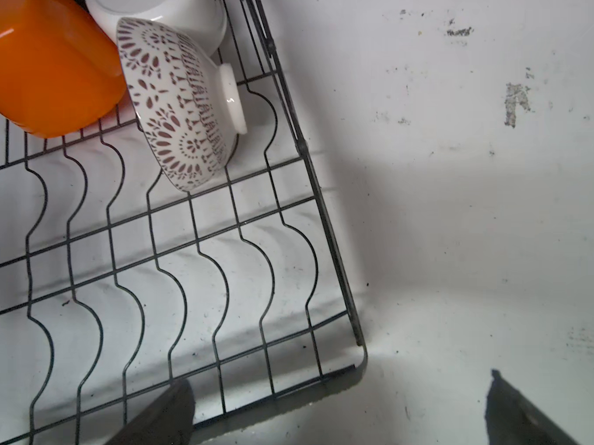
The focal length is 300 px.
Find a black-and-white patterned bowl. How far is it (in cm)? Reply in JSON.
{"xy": [182, 103], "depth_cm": 18.4}
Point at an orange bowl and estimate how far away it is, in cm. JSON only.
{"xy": [22, 53], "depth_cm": 21.7}
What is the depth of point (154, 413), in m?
0.076
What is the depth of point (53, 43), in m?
0.226
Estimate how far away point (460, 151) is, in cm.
27.0
